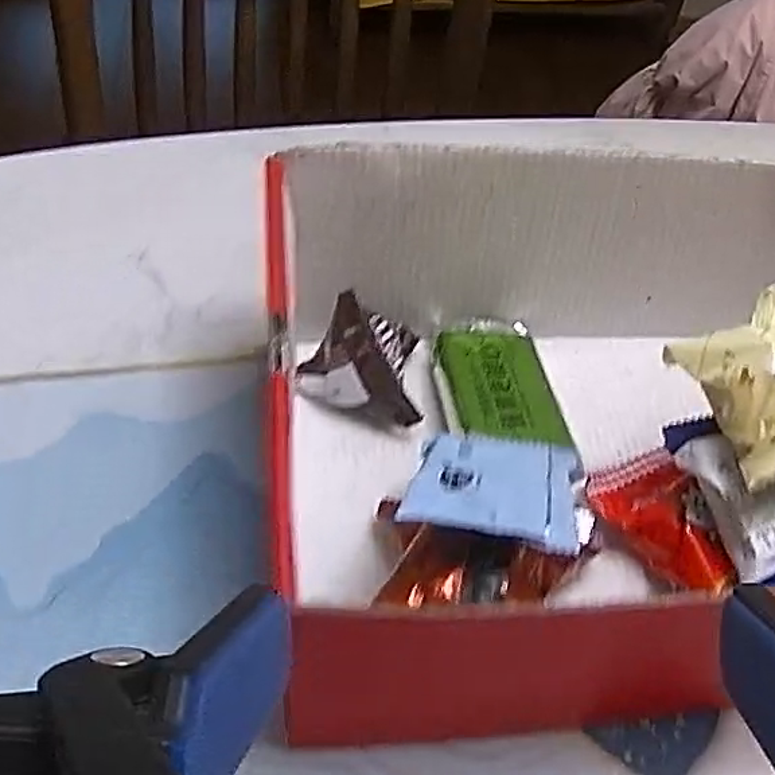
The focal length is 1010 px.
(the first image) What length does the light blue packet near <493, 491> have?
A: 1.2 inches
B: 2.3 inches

B: 2.3 inches

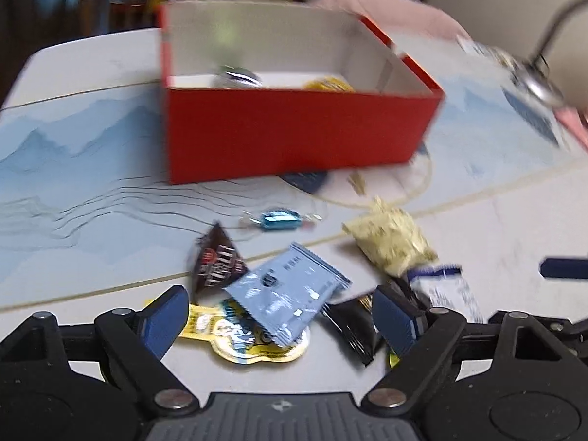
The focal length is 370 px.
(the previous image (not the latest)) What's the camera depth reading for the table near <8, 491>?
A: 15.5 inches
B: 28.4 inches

A: 15.5 inches

